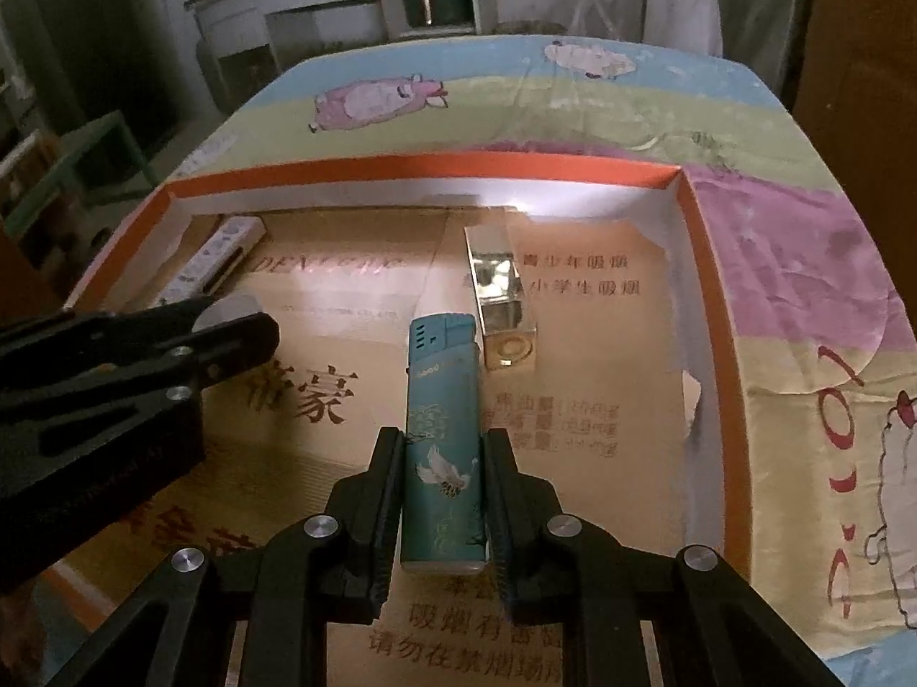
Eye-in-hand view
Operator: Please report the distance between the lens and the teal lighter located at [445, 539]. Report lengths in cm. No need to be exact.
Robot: 10
